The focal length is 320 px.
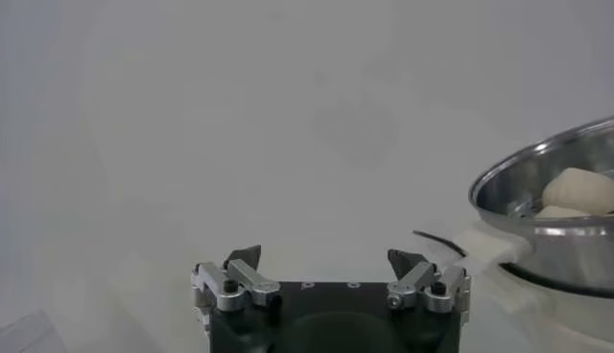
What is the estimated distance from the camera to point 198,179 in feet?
2.04

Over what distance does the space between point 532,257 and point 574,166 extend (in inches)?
8.96

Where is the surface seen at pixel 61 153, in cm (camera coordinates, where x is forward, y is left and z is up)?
(60.3, 47.7, 4.6)

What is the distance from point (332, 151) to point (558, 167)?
36.5 centimetres

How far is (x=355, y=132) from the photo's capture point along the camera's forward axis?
635mm

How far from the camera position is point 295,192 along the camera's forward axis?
0.64 m

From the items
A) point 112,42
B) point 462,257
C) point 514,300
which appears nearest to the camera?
point 514,300

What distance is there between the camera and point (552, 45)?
2.093 ft

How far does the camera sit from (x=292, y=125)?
2.048ft

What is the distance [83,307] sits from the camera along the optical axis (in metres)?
0.63

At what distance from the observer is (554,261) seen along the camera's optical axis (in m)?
0.29

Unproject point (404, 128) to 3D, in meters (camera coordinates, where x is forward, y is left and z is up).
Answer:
(0.641, -0.194, 0.101)

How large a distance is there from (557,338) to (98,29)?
84.4 cm

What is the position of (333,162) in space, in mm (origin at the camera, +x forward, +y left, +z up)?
(638, -50, 31)

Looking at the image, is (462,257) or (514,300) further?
(462,257)

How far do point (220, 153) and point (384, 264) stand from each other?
411 millimetres

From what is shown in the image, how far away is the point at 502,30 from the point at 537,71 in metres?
0.11

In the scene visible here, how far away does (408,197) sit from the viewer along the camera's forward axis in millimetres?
658

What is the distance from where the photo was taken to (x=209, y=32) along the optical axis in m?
0.60

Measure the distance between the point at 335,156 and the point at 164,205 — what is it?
1.159ft

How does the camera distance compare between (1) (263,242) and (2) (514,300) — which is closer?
(2) (514,300)

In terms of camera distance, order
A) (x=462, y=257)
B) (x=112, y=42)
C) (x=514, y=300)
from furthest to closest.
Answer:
(x=462, y=257) → (x=112, y=42) → (x=514, y=300)
